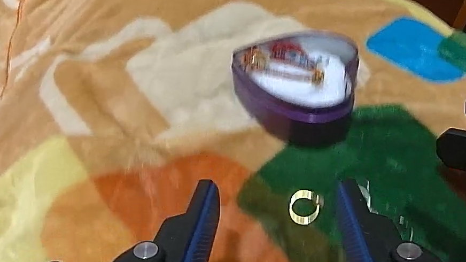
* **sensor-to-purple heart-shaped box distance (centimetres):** 21
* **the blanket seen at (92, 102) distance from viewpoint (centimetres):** 24
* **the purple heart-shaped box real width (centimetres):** 9
